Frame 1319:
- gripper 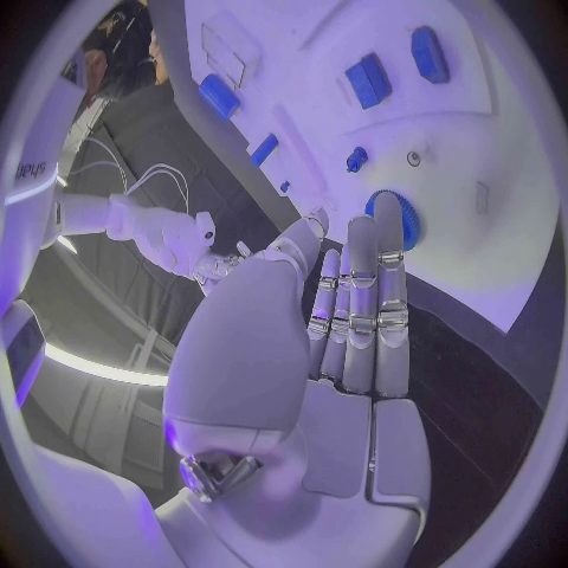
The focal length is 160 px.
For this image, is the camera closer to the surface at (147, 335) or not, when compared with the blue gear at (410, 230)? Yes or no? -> no
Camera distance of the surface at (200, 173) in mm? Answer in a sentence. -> I'd say 1036 millimetres.
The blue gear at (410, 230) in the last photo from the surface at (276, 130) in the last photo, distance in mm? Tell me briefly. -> approx 184 millimetres
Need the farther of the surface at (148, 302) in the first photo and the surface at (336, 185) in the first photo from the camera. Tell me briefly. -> the surface at (148, 302) in the first photo
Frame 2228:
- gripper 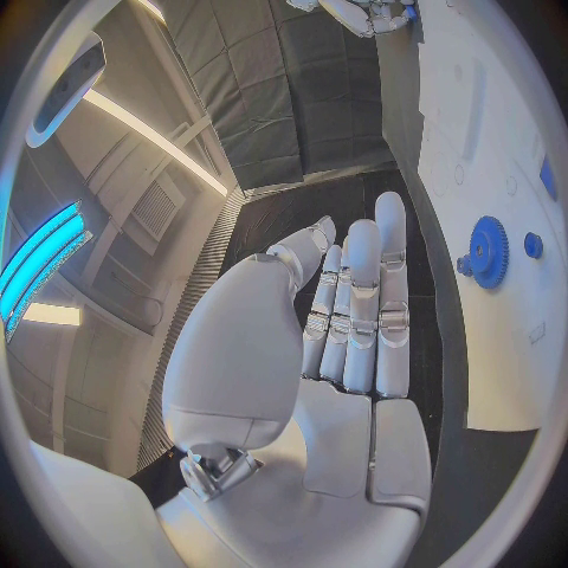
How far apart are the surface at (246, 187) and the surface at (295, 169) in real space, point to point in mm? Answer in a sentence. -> It comes to 478 millimetres.
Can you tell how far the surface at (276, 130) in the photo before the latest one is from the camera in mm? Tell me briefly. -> About 175 millimetres.
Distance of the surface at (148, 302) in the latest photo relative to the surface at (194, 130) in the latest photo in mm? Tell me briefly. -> Approximately 1760 millimetres.
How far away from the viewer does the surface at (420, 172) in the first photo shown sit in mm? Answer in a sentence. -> Its depth is about 83 millimetres.
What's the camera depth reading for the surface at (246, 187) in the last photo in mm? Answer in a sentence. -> The depth is 1353 millimetres.
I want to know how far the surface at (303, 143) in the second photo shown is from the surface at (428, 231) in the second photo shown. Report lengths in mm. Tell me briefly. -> Looks like 1065 millimetres.
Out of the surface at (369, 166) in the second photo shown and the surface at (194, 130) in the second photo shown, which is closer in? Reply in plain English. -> Looks like the surface at (369, 166) in the second photo shown.
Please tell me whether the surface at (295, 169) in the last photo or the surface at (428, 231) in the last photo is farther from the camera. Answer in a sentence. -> I'd go with the surface at (295, 169) in the last photo.
